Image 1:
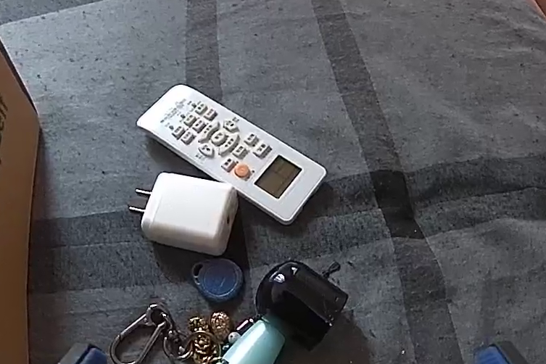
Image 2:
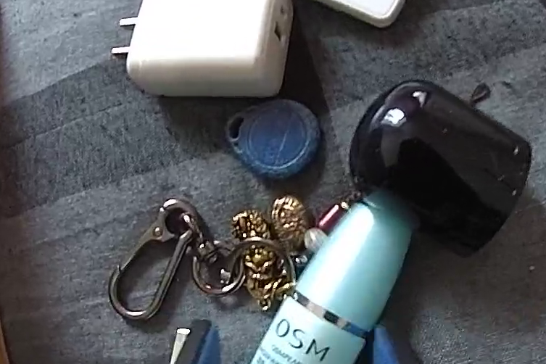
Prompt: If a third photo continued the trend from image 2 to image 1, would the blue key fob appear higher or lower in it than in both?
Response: lower

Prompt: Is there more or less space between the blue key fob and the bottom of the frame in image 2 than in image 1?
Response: more

